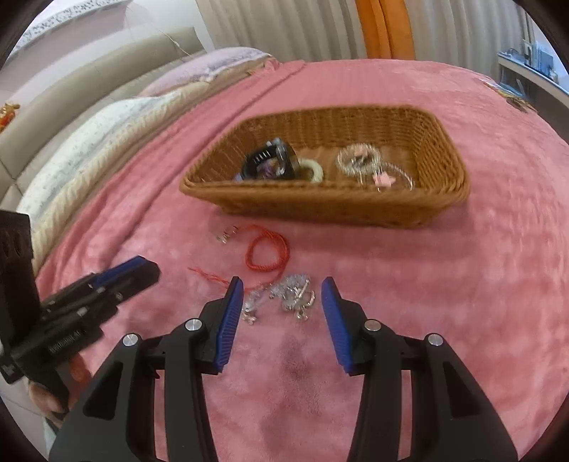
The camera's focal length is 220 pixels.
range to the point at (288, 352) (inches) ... 5.5
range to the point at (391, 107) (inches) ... 8.9
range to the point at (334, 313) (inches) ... 3.6
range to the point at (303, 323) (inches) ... 6.0
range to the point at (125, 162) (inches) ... 17.8
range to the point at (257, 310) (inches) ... 6.6
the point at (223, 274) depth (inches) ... 8.0
